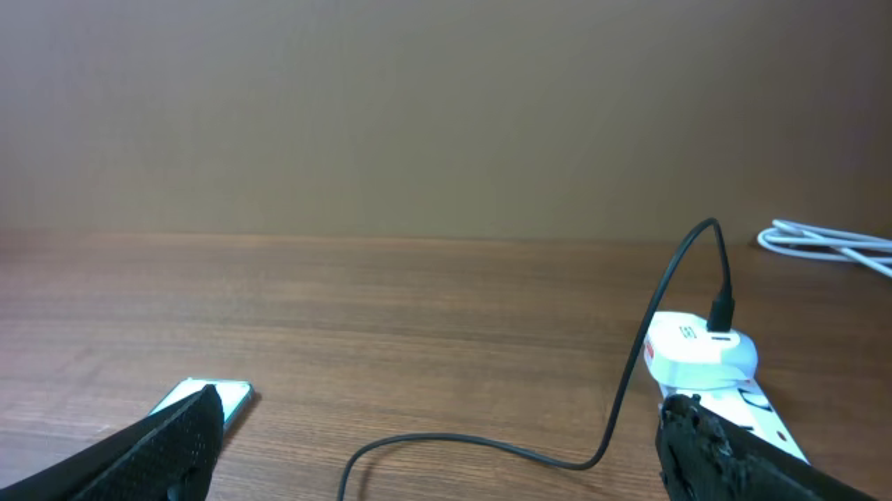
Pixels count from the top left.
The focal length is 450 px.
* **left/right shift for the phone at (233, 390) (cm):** left by 17.1
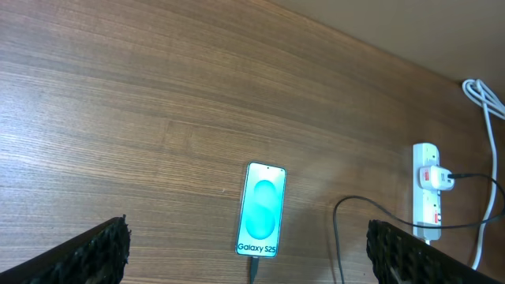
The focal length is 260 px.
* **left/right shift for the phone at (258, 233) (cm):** right by 0.9
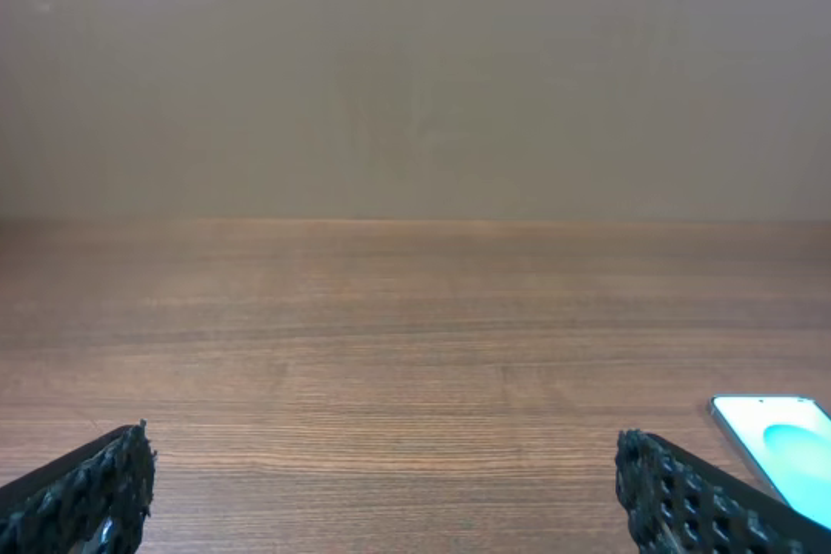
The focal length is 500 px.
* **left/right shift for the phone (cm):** right by 25.0
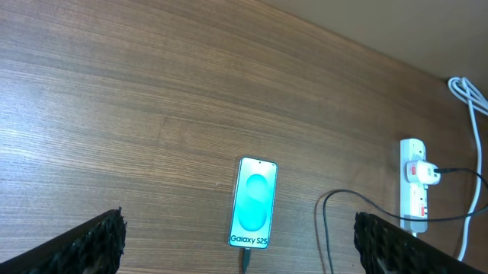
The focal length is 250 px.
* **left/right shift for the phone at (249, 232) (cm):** right by 0.9
